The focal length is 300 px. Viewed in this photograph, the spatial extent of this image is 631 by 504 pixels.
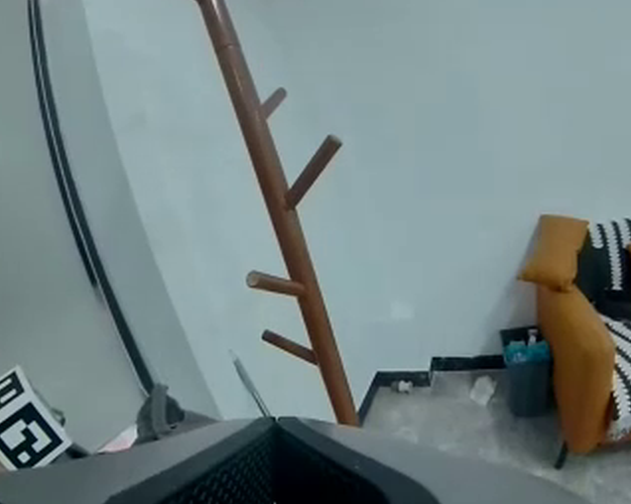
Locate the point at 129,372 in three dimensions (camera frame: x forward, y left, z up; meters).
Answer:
(0.677, 0.493, -0.320)

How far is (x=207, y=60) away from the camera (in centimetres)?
78.7

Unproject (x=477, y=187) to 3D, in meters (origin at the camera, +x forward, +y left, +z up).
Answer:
(1.187, -0.680, 0.273)

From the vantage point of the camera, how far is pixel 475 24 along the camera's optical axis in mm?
986

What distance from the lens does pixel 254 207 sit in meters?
0.873

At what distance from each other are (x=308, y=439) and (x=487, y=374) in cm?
166.6

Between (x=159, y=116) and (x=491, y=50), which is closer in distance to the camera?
(x=159, y=116)

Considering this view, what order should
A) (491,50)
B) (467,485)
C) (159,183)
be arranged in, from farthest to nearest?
(491,50) > (159,183) > (467,485)

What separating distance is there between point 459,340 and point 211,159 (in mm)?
1369

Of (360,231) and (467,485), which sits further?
(360,231)

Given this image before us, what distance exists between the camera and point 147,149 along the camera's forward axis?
22.26 inches

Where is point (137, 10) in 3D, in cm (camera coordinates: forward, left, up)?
(56.7, 42.9, 61.7)

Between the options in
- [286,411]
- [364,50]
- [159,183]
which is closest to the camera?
[159,183]

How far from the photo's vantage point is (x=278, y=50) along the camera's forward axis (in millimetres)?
1258

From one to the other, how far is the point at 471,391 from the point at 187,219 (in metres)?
1.448

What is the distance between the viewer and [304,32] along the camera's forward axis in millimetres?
1220

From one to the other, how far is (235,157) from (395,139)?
742 mm

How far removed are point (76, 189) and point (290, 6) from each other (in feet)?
4.123

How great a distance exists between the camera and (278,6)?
1.211m

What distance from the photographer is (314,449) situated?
77 mm

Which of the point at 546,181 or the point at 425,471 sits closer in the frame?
the point at 425,471

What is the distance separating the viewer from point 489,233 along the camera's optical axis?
122.1 centimetres

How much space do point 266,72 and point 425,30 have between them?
2.211 feet
